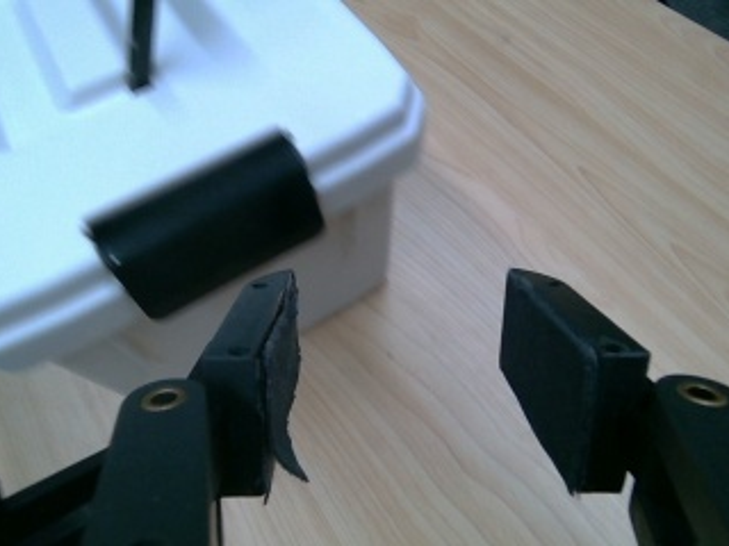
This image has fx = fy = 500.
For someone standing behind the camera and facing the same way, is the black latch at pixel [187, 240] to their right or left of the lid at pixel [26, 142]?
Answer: right
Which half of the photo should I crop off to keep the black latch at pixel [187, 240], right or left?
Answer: right
